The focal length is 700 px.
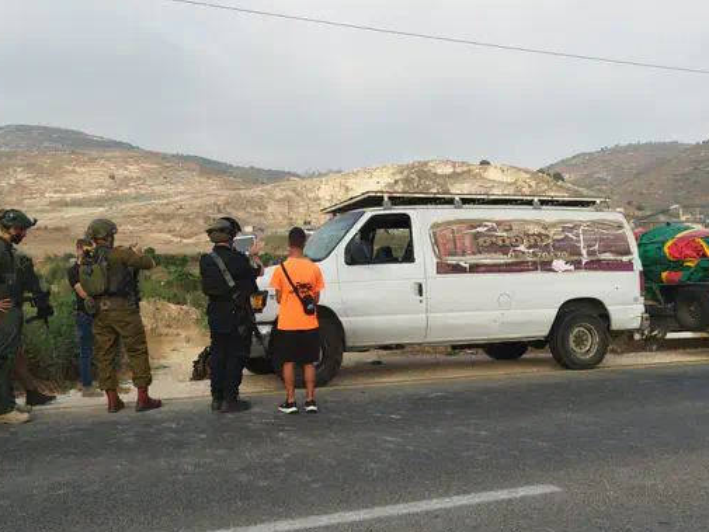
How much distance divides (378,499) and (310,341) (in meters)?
2.86

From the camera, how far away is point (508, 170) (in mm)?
76020

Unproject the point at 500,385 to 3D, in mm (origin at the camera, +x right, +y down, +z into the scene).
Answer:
(1723, 1409, 8309)

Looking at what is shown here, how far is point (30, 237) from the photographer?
46.4 m

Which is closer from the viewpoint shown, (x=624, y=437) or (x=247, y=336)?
(x=624, y=437)

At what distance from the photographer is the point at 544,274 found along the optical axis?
926 centimetres

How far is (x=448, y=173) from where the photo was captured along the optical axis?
76730 mm

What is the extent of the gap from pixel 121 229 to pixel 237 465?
52.5 meters

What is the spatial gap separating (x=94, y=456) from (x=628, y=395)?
214 inches

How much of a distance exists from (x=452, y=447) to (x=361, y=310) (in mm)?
3217

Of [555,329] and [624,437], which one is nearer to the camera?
[624,437]

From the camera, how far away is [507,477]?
4570mm

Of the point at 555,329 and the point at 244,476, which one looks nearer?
the point at 244,476

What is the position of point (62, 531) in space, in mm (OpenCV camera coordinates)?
(-1520, 1382, 3645)

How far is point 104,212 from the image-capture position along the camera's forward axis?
6467 cm

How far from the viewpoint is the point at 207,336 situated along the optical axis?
14.1m

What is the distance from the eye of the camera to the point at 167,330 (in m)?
14.5

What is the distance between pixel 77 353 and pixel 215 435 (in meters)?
4.30

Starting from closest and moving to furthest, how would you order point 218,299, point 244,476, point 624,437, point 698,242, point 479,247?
point 244,476 → point 624,437 → point 218,299 → point 479,247 → point 698,242

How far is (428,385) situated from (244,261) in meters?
2.83

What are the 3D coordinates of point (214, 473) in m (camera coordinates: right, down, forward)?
(-0.93, 1.38, 4.64)

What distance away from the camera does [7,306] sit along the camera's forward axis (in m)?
6.37

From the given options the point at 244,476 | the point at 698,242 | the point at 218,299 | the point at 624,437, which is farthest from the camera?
the point at 698,242
